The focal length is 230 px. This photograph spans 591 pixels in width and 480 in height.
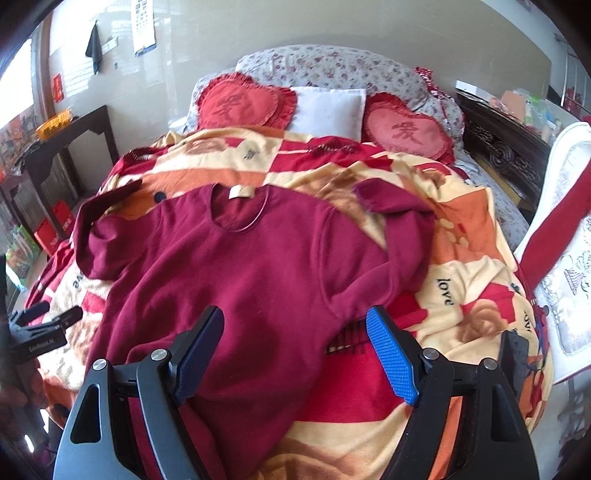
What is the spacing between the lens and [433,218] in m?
0.350

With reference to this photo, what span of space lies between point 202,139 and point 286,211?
38.1cm

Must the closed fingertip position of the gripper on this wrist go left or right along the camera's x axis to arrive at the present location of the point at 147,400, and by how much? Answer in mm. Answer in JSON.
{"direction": "left", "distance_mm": 47}

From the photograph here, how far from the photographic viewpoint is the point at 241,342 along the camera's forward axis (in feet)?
0.728

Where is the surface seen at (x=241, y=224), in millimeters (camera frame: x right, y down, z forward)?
(-84, -37, 342)

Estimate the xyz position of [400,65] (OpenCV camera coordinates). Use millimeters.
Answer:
(478, -838, 705)

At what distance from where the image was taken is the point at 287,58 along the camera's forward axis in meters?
0.724

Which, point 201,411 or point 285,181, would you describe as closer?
point 201,411

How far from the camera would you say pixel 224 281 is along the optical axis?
11.61 inches

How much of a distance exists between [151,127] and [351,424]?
1.846 metres

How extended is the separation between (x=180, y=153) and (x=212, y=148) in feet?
0.330

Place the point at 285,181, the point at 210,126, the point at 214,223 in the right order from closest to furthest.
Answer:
the point at 214,223 < the point at 285,181 < the point at 210,126

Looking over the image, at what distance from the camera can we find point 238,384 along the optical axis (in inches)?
7.28

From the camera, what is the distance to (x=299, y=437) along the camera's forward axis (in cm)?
17.2

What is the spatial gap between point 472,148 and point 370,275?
4.038 feet

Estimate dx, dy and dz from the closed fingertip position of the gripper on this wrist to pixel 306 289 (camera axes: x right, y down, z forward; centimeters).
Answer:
(1.2, 1.5, 15.2)

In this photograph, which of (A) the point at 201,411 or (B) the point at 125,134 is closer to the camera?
(A) the point at 201,411

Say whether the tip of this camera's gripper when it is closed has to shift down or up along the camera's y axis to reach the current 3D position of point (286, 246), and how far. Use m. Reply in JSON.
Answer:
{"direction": "up", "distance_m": 0.039}

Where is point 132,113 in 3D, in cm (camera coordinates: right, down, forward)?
(-119.2, -98.1, 111.6)

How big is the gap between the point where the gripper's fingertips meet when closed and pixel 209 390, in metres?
0.135

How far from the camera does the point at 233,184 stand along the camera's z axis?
1.296 ft

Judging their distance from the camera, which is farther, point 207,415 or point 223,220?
point 223,220

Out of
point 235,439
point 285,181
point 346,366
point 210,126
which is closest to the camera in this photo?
point 235,439

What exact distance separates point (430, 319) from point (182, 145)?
2.230ft

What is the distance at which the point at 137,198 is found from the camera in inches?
15.76

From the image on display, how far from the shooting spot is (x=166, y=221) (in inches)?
14.26

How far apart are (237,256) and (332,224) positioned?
144 millimetres
